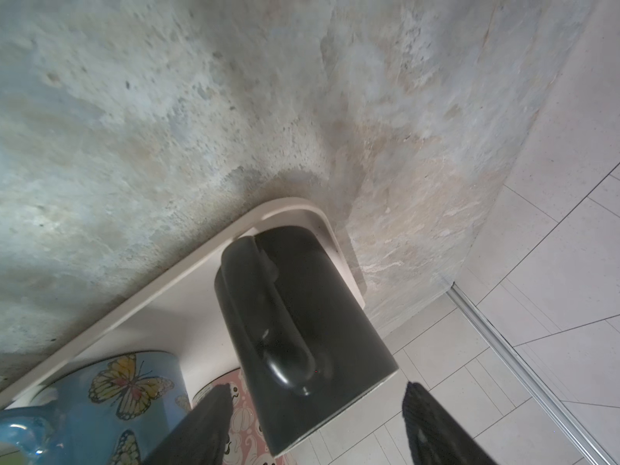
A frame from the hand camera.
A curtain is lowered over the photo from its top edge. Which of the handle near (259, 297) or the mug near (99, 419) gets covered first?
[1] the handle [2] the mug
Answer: 1
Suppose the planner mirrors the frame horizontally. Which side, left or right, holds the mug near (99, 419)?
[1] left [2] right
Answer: 2
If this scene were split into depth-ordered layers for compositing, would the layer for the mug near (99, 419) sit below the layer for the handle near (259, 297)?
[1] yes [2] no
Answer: 1
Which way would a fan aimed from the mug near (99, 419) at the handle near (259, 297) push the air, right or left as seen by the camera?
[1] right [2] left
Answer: 1
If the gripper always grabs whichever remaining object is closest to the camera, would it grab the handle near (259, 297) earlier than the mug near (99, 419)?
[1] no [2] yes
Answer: 2
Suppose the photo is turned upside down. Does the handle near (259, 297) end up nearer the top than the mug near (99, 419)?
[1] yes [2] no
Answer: 2
